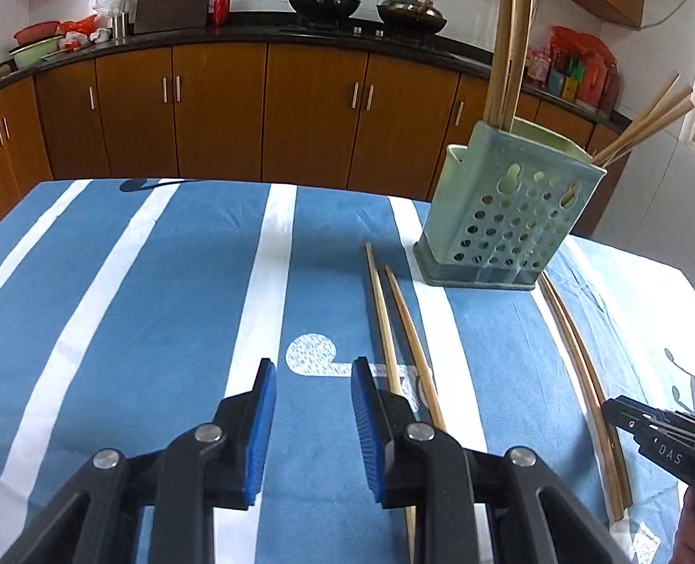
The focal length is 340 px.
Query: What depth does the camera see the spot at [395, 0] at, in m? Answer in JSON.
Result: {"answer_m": 1.088}
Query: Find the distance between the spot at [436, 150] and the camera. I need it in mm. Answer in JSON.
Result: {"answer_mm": 1349}
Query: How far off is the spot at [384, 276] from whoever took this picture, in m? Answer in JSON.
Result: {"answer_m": 0.281}
